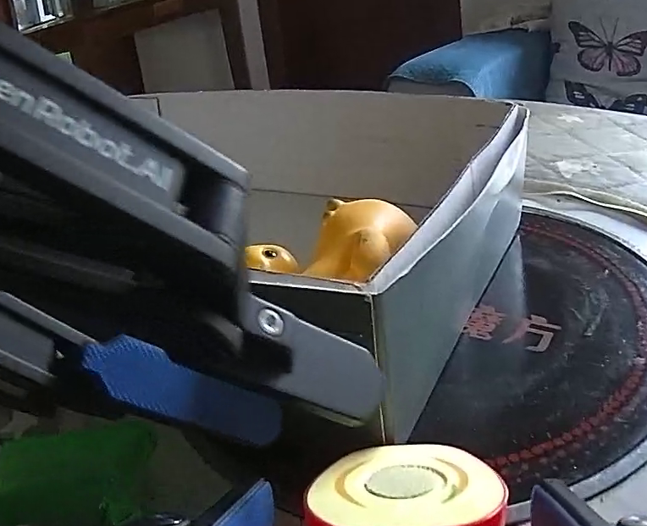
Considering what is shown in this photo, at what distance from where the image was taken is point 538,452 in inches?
7.73

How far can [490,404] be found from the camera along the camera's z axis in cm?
22.2

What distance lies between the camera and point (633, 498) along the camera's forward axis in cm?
16.9

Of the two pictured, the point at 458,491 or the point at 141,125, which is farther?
the point at 458,491

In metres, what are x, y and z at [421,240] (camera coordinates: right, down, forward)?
(0.030, -0.007, 0.192)

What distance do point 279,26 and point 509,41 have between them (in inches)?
49.38

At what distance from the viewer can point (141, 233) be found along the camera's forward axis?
91 mm

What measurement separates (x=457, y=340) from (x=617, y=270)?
99 millimetres

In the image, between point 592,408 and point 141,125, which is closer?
point 141,125

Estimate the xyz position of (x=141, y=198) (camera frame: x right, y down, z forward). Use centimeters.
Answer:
(-2.6, -1.0, 8.9)

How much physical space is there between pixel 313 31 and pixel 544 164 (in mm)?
2338

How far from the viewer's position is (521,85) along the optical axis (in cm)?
144.0

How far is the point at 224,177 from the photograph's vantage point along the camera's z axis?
101 mm

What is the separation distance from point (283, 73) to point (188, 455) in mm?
2496

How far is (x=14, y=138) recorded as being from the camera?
75 mm

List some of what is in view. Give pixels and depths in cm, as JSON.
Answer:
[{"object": "green packet", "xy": [61, 478], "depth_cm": 17.9}, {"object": "round black hotplate", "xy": [595, 344], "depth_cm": 24.0}]

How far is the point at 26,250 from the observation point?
0.310 ft

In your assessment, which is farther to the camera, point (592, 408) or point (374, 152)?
point (374, 152)
